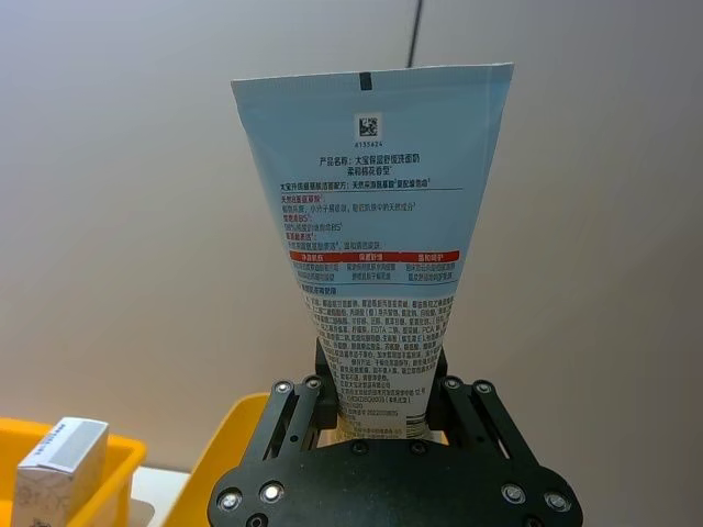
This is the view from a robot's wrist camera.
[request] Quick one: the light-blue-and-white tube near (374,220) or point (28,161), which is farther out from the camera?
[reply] Point (28,161).
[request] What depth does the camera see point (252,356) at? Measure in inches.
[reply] 17 in.
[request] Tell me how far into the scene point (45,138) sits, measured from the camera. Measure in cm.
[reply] 40 cm.
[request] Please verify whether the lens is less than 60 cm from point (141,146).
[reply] Yes.
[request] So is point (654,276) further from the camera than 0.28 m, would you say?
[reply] Yes.
